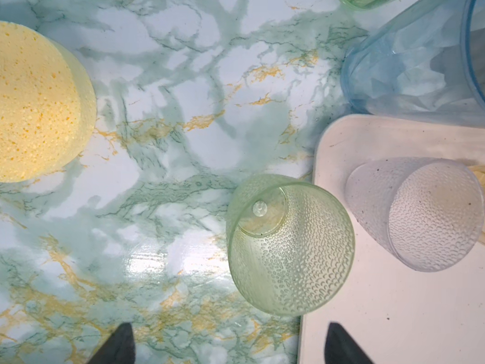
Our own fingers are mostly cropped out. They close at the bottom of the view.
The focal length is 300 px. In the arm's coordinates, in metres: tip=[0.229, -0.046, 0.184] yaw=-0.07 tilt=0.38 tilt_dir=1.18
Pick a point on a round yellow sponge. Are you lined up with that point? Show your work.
Round yellow sponge: pixel (4, 100)
Going straight down, the gripper lands at: (198, 205)
Error right in the image ~ -0.135 m
Error up in the image ~ 0.080 m
Image right, in the arm's axes = (cos(yaw), sin(yaw)) = (cos(-0.07), sin(-0.07)) = (0.998, -0.070)
Image up, in the arm's axes = (-sin(yaw), cos(yaw)) = (0.070, 0.998)
Move = error right * image right + error up * image up = -0.135 * (0.998, -0.070) + 0.080 * (0.070, 0.998) = (-0.129, 0.089) m
Goal = tip + move = (0.229, -0.046) + (-0.129, 0.089) = (0.100, 0.043) m
Length of the move = sqrt((-0.129)**2 + 0.089**2) = 0.157 m
Lined up (within 0.02 m)? 0.157 >= 0.02, so no
